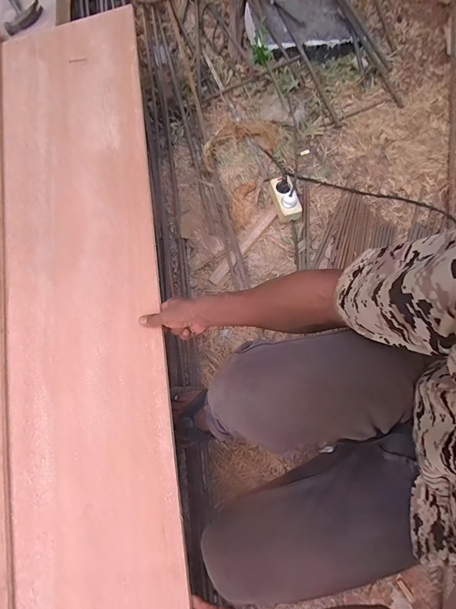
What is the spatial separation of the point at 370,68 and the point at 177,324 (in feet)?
3.567

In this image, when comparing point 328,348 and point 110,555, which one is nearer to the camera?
point 328,348

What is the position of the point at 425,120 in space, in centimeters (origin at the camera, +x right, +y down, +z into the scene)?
(59.5, -55.2, 99.1)

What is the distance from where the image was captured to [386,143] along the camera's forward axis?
3.166ft

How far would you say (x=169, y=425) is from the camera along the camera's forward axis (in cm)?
55.4

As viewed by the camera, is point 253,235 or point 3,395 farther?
point 253,235

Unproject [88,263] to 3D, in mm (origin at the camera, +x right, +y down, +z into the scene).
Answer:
(-282, -82, 666)

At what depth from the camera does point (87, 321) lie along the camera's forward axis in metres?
0.627

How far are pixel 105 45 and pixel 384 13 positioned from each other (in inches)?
40.11

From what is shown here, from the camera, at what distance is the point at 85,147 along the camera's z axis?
0.742 metres

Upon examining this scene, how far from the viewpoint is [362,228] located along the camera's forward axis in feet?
2.864

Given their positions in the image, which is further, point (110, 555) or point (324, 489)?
point (110, 555)

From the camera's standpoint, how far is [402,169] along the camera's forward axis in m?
0.928

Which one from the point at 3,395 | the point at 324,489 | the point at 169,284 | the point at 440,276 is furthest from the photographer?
the point at 169,284

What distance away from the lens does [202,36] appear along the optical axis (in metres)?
1.116

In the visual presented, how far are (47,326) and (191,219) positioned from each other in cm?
44.3

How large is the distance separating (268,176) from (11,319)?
709 millimetres

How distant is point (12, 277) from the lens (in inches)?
27.04

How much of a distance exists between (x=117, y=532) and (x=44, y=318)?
40.2 centimetres

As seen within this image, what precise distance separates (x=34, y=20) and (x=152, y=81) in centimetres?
34.0

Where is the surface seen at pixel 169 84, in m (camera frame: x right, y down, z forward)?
(-0.188, -0.704, 1.054)

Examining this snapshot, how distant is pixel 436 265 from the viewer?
23.8cm

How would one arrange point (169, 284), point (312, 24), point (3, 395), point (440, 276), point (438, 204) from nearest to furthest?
point (440, 276) < point (3, 395) < point (169, 284) < point (438, 204) < point (312, 24)
